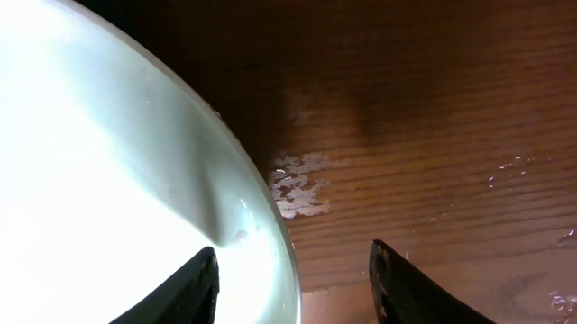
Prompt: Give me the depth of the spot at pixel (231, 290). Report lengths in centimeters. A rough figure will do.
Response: 13 cm.

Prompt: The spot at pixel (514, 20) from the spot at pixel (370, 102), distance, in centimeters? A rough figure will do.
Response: 6 cm.

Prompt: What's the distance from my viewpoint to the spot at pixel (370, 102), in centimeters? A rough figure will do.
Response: 12 cm.

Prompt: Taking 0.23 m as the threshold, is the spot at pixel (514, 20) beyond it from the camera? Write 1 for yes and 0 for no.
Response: 0

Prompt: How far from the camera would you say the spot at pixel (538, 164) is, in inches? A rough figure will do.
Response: 5 in.

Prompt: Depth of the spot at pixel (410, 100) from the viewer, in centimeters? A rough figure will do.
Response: 12 cm.

